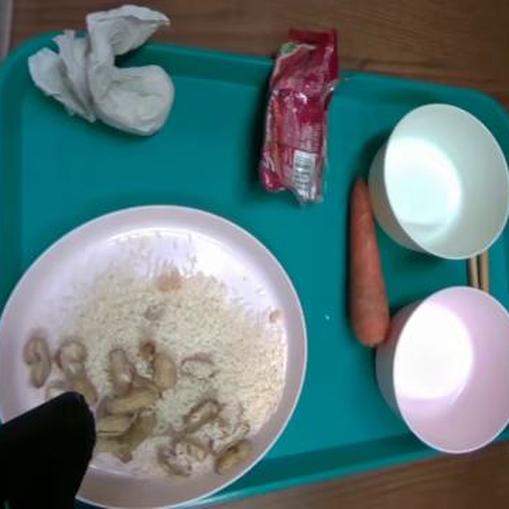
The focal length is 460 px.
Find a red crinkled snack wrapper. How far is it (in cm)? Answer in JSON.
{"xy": [306, 68], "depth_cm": 33.9}
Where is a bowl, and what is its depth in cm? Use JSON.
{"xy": [450, 355], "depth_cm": 37.4}
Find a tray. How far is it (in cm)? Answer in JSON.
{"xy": [77, 170], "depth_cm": 29.4}
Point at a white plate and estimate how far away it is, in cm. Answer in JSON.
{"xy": [184, 233], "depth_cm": 30.4}
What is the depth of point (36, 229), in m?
0.283
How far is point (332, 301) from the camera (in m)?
0.354
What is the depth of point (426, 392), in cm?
36.6
